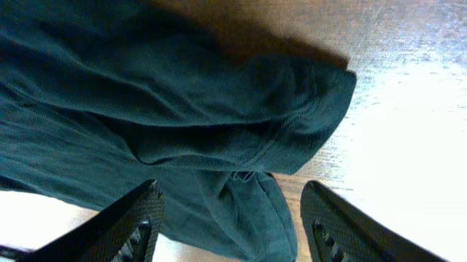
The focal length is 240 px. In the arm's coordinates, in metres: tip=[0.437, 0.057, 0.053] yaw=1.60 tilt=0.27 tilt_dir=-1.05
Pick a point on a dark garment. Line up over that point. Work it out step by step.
Dark garment: at (132, 108)
Where the gripper would land: (248, 159)
Error right in the image ≈ -0.066 m
Error up in the image ≈ 0.020 m
Image right, in the arm's axes = (cos(yaw), sin(yaw)) = (cos(1.60), sin(1.60)) = (-0.029, 1.000)
Image up, in the arm's axes = (-sin(yaw), cos(yaw)) = (-1.000, -0.029)
Move = error right × image right + error up × image up = -0.066 × (-0.029, 1.000) + 0.020 × (-1.000, -0.029) = (-0.018, -0.067) m
Goal = tip + move = (0.437, 0.057) + (-0.018, -0.067) = (0.419, -0.010) m
Length of the move = √((-0.018)² + (-0.067)²) = 0.069 m
Lined up to begin with (within 0.02 m)? 0.069 ≥ 0.02, so no
